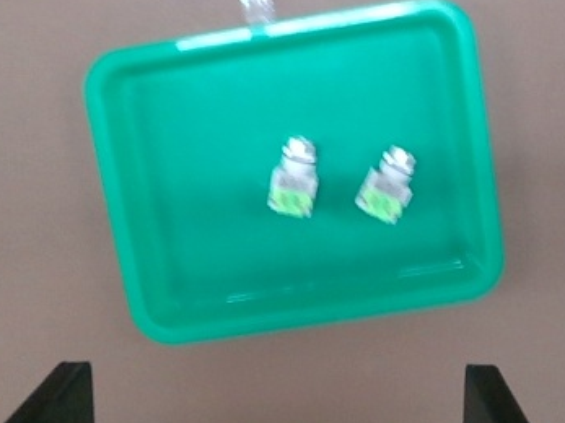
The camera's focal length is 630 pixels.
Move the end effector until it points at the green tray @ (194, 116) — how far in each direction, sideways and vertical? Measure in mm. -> left by 103, up by 49
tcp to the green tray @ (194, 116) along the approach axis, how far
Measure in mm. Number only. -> 403
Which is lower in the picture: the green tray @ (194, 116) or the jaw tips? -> the jaw tips
